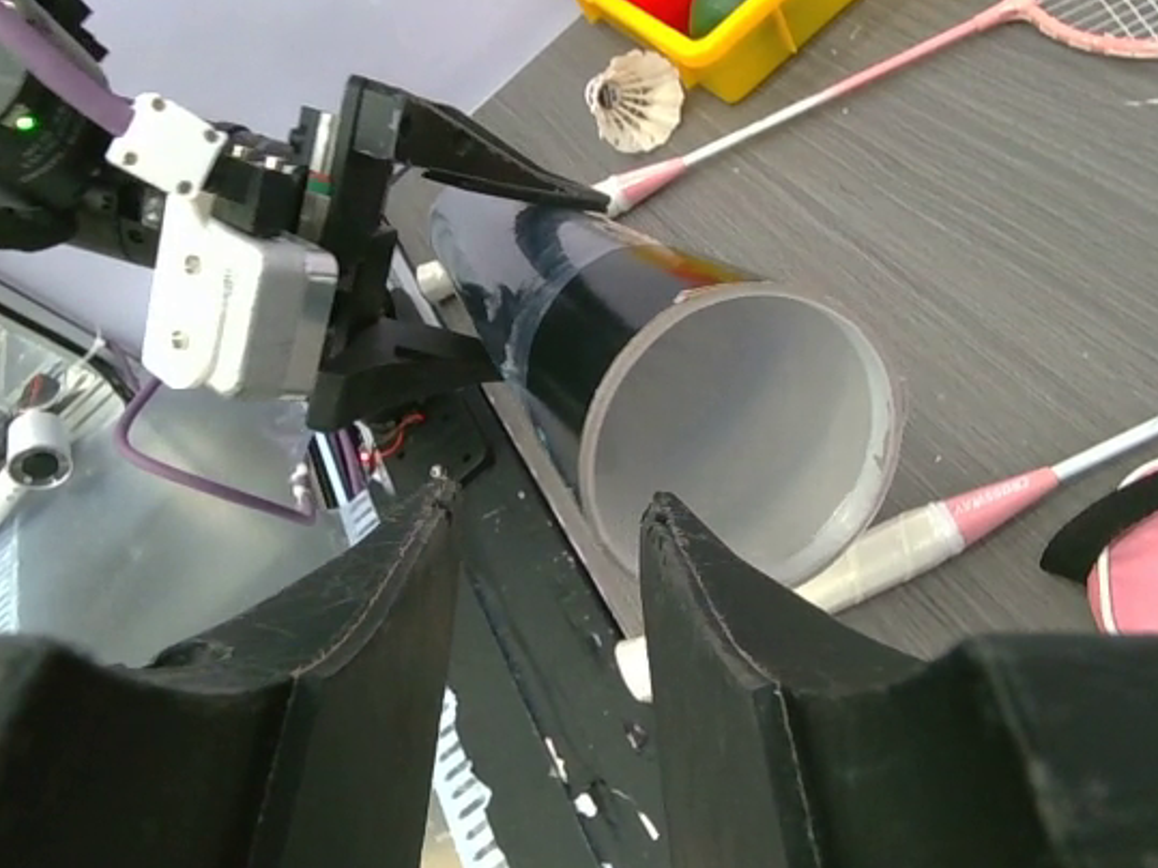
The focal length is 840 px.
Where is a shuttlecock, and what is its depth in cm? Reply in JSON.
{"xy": [637, 93], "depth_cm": 58.4}
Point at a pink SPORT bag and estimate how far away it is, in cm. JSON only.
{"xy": [1156, 551], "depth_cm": 30.4}
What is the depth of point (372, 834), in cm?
8.5
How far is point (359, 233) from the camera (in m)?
0.289
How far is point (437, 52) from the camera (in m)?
0.754
